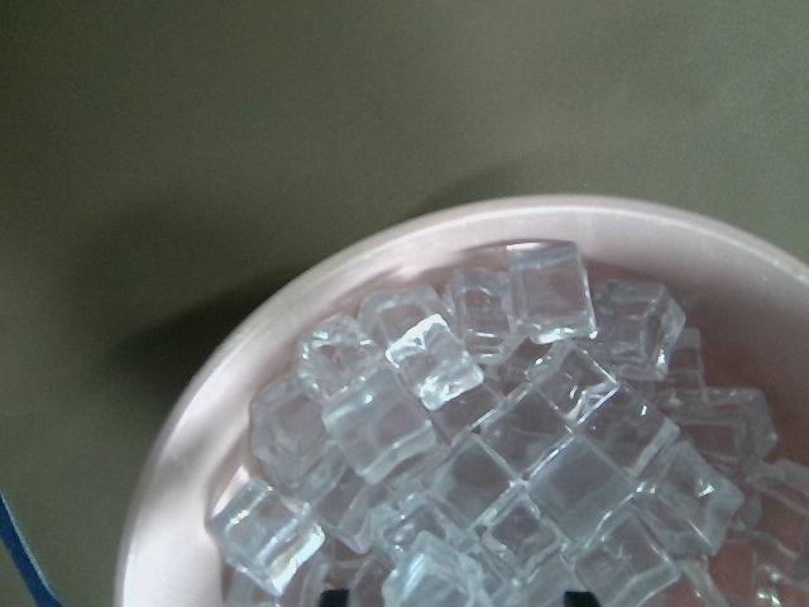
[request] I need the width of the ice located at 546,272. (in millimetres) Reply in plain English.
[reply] The ice located at 546,272 is roughly 21 millimetres across.
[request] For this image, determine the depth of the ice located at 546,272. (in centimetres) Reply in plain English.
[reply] The estimated depth of the ice located at 546,272 from the camera is 16.5 centimetres.
